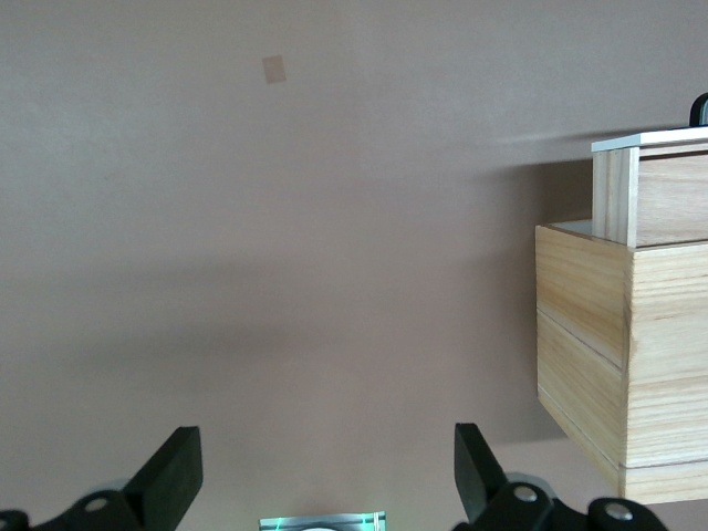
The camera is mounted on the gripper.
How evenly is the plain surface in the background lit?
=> It is lit unevenly, with soft, dim light and several blurry shadows.
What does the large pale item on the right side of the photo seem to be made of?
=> Light-coloured wood
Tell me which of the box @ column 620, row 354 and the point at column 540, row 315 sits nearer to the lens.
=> the box @ column 620, row 354
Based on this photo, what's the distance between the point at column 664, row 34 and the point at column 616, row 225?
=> around 0.28m
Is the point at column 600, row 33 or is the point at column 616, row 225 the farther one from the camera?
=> the point at column 600, row 33
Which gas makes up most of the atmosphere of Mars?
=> Carbon dioxide makes up most of the atmosphere of Mars.
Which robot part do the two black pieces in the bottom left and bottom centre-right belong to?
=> Gripper
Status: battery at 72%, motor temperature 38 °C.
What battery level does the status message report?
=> The battery level is reported as 72%.
